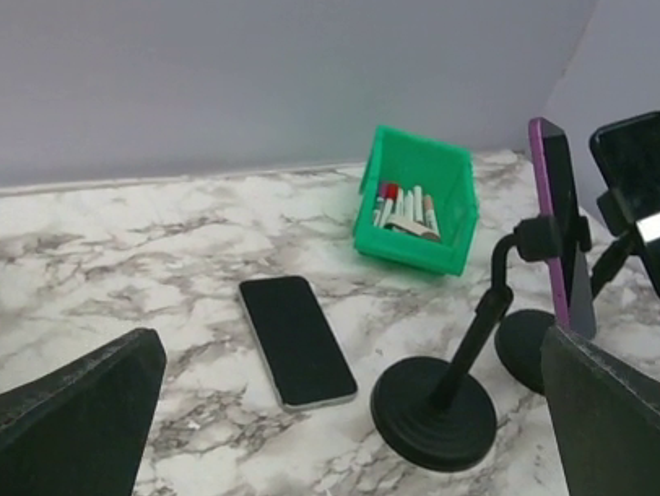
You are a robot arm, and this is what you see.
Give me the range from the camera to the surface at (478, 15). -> 0.790 m, roughly.
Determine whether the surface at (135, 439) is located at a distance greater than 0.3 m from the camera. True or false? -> False
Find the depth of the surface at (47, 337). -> I'd say 0.520 m.
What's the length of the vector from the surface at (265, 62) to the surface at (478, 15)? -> Straight line: 0.287 m.
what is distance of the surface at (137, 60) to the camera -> Somewhere near 0.628 m.
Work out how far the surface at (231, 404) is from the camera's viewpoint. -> That's 0.510 m.
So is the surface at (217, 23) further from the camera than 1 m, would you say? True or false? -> False
